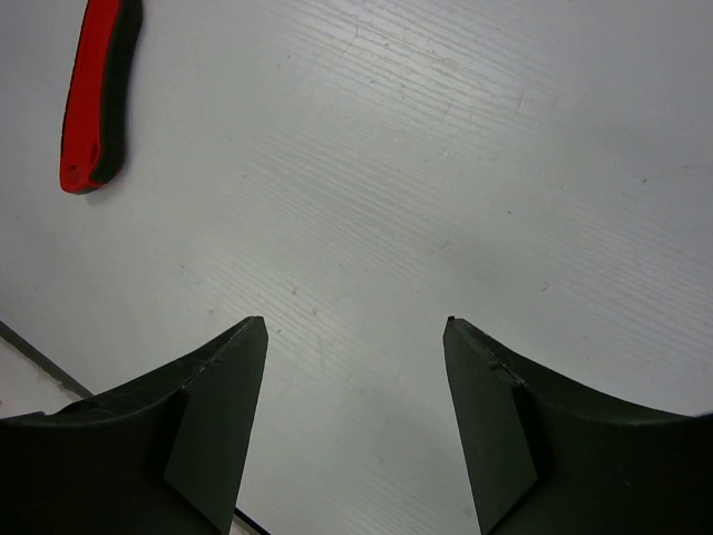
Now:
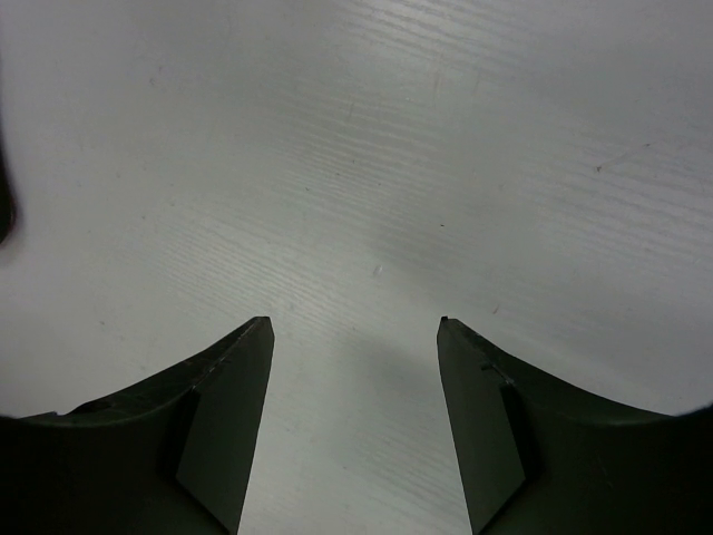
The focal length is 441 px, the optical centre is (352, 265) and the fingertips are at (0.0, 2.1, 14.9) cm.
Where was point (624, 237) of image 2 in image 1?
[661, 239]
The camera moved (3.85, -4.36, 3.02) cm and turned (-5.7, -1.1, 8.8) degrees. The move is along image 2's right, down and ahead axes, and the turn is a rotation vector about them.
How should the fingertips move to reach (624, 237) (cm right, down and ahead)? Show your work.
Match in image 1: (661, 239)
Lens distortion: small
Corrected for the turn = (661, 239) rotated by (5.7, 1.1, -8.8) degrees = (668, 145)
Parallax in y = 145 − 237 = -92 px
Pixels from centre = 145 − 265 = -120 px
Depth = (focal length × move down − pixels from centre × move ahead) ÷ parallax = (441 × (-4.36) − (-120) × 3.02) ÷ (-92) = (-1922.76 − (-362.4)) ÷ (-92) = -1560.36 ÷ (-92) = 17.0 cm
Right of the camera = (x − centre x) × depth ÷ focal length = (624 − 352) × 17.0 ÷ 441 = 10.5 cm
Down from the camera = (y − centre y) × depth ÷ focal length = (237 − 265) × 17.0 ÷ 441 = -1.1 cm
From the fingertips = (right, down, depth) − fingertips = (10.5, -1.1, 17.0) − (0.0, 2.1, 14.9) = (10.5, -3.2, 2.1) cm
Between the fingers? no
